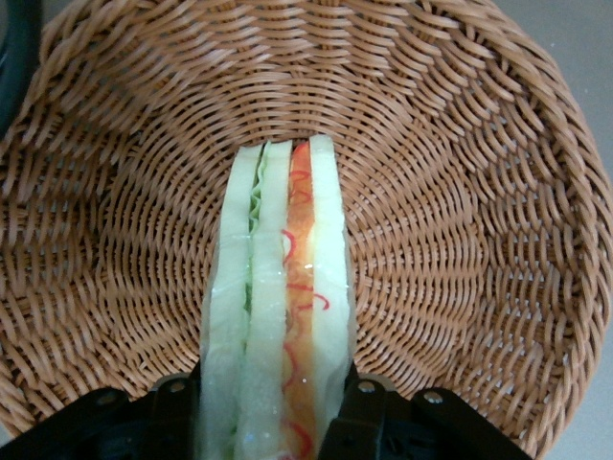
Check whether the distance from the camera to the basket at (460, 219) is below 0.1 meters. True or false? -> false
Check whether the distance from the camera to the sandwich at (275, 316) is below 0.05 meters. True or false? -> false
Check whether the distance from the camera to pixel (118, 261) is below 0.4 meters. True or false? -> true
